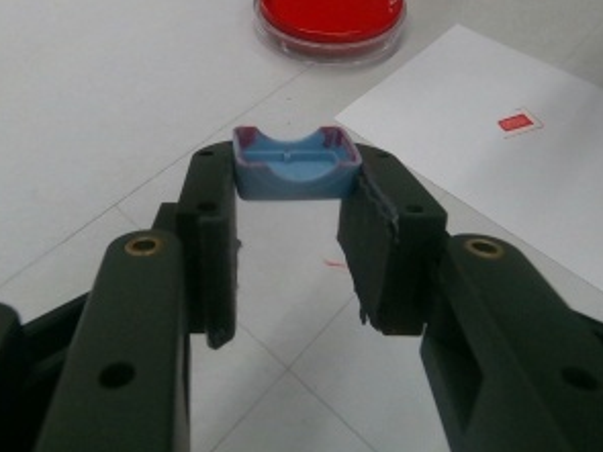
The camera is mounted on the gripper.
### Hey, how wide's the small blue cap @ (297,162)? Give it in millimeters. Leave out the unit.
11

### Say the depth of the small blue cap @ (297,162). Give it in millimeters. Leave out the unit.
82

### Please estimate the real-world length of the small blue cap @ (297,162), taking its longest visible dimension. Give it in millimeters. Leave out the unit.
23

